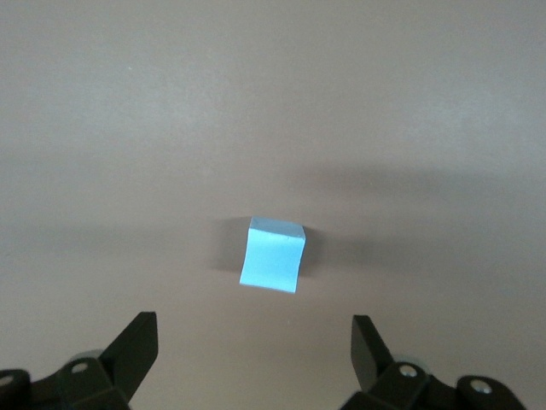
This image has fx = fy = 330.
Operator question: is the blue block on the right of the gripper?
Yes

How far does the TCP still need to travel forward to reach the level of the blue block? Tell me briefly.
16.9 cm or so.

